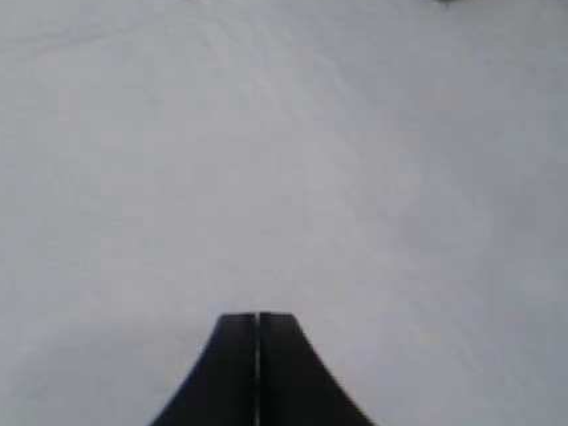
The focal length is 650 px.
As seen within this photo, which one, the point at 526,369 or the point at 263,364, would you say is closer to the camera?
the point at 263,364

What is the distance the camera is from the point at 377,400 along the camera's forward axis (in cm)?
17.6

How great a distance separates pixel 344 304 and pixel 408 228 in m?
0.030

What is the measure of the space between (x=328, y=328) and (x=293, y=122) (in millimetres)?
58

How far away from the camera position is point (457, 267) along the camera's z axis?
0.194 metres

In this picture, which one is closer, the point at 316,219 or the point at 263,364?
the point at 263,364

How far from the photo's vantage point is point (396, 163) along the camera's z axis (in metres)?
0.184

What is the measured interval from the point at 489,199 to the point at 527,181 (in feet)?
0.074

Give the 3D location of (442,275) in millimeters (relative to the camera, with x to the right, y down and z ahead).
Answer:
(45, 18, 190)

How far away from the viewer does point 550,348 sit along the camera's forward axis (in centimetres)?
23.6

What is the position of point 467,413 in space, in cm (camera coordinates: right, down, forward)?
(5.5, 6.1, 20.6)

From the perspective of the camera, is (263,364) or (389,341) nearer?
(263,364)

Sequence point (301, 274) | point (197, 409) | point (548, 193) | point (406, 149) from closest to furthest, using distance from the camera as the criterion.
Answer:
point (197, 409) → point (301, 274) → point (406, 149) → point (548, 193)

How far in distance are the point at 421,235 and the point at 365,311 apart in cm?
2.8

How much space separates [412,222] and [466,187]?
2.5cm

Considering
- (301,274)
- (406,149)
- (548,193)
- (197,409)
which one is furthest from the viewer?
(548,193)

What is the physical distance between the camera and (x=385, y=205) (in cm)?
17.8

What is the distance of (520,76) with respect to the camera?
21.3cm

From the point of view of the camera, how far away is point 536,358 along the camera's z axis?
9.08 inches

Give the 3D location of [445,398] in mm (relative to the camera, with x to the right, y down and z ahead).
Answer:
(47, 54, 197)

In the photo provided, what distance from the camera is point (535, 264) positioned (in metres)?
0.224

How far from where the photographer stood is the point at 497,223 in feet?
0.676

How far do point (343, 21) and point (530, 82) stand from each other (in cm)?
6.5
